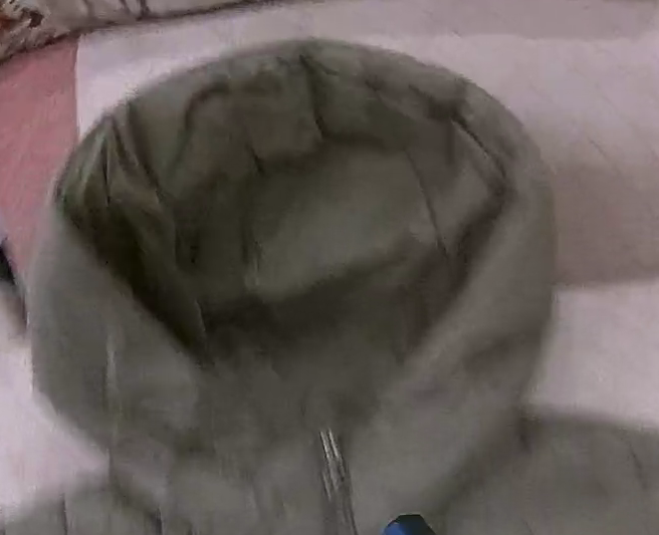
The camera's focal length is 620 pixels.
the hood at (288,224) camera distance (millimeters) ... 349
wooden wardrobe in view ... N
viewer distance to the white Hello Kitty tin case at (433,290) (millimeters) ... not in the image
